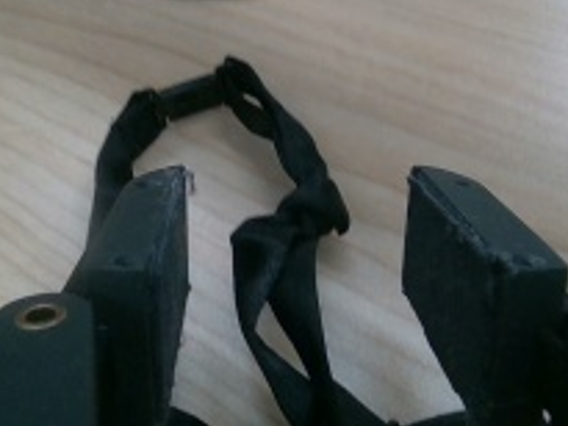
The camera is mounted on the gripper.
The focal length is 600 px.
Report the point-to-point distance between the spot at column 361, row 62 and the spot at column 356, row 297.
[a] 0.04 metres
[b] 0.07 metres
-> b
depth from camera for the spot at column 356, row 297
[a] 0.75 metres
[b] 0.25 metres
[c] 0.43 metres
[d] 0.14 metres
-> d
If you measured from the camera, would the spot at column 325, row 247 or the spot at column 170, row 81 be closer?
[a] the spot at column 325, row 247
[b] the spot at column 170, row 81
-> a
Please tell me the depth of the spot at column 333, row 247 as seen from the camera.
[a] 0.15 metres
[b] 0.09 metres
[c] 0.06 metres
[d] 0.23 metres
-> a
